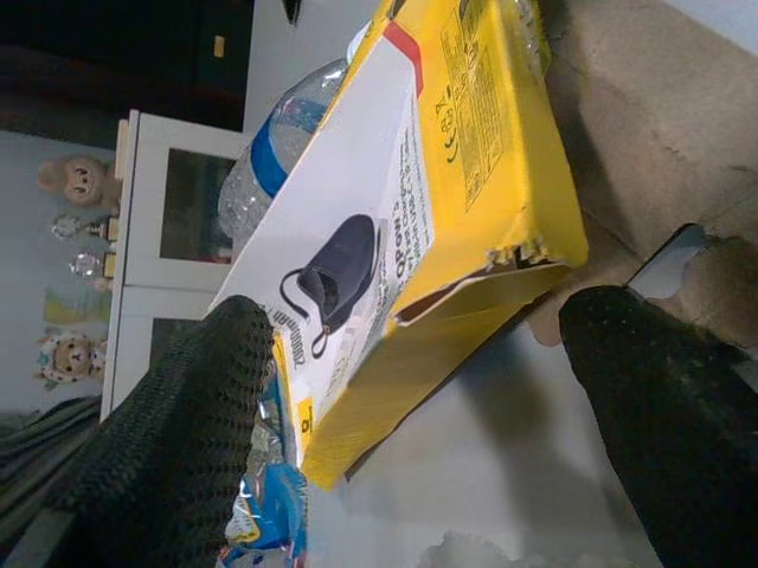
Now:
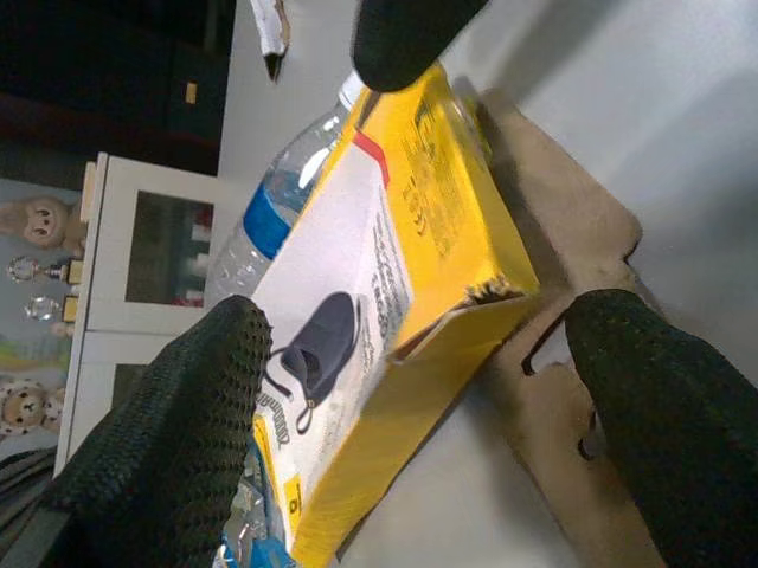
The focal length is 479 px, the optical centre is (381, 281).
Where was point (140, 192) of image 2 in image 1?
[171, 149]
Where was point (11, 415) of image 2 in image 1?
[61, 365]
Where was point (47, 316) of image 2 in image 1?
[90, 272]
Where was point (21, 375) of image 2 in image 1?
[68, 327]
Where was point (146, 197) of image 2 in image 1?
[176, 154]
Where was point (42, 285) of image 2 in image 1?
[83, 243]
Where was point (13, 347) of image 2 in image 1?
[60, 301]
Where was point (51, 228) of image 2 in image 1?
[89, 187]
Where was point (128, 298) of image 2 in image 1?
[162, 255]
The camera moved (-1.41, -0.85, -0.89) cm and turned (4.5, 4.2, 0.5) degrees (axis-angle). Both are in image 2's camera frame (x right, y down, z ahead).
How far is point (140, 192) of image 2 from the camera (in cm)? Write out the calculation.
In image 1: (171, 149)
Lens distortion: small
Corrected for the turn = (171, 149) rotated by (-4.5, -4.2, -0.5) degrees = (131, 187)
Shift in x = 131 − 140 = -9 px, too small to triangulate
Depth by eye ≈ 95.5 cm
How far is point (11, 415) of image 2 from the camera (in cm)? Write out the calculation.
In image 1: (61, 365)
Lens distortion: small
Corrected for the turn = (61, 365) rotated by (-4.5, -4.2, -0.5) degrees = (2, 413)
Shift in x = 2 − 11 = -9 px, too small to triangulate
Depth by eye ≈ 103.0 cm
